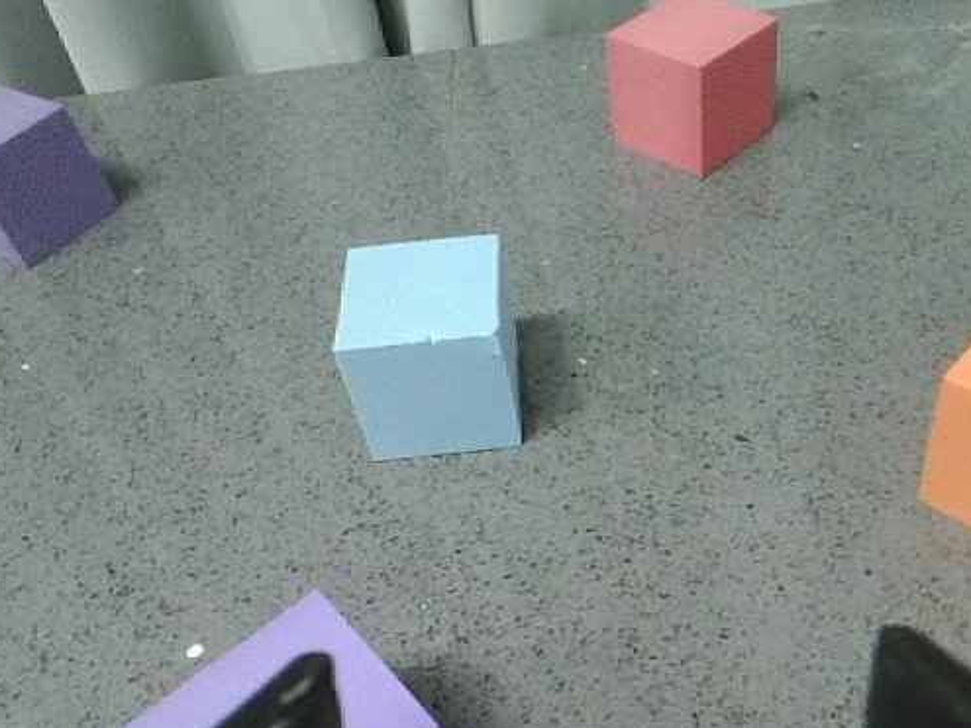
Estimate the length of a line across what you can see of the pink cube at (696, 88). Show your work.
Actual size: about 8.4 cm
Edge pixels: (611, 88), (773, 88)
Apparent size = 773 - 611 = 162 px
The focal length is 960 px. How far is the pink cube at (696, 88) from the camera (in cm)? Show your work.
Depth = focal length * actual size / apparent size = 960 * 8.4 / 162 = 49.8 cm
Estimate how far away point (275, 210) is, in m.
0.513
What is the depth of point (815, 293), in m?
0.430
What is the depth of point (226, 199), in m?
0.525
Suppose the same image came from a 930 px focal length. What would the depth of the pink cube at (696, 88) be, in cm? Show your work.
Depth = focal length * actual size / apparent size = 930 * 8.4 / 162 = 48.2 cm
